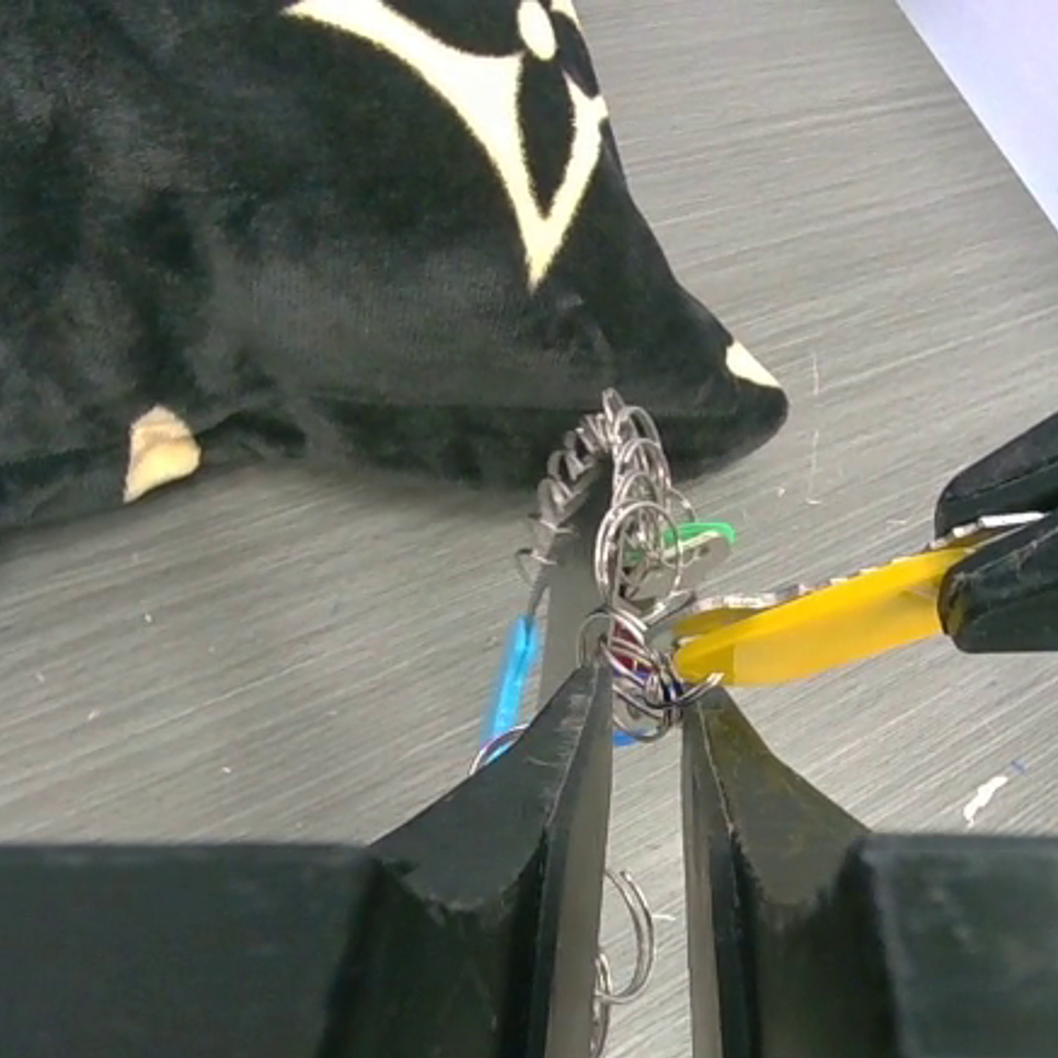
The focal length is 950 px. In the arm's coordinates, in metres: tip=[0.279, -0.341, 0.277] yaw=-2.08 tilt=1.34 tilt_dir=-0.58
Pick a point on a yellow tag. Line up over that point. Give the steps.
Yellow tag: at (877, 611)
Going straight down, the gripper lands at: (640, 692)
Offset right in the picture ≈ 0.011 m
Offset up in the picture ≈ -0.008 m, ignoring height (the point only appears above the landing spot because of the viewpoint)
Picture right, in the arm's axes = (cos(yaw), sin(yaw)) = (cos(-2.08), sin(-2.08)) = (-0.487, -0.873)
Picture up, in the arm's axes = (-sin(yaw), cos(yaw)) = (0.873, -0.487)
Move = offset right * picture right + offset up * picture up = 0.011 * (-0.487, -0.873) + (-0.008) * (0.873, -0.487) = (-0.012, -0.006) m
Goal = tip + move = (0.279, -0.341) + (-0.012, -0.006) = (0.267, -0.347) m
Length of the move = sqrt((-0.012)^2 + (-0.006)^2) = 0.013 m
Lined up already (within 0.02 m)? 0.013 < 0.02, so yes
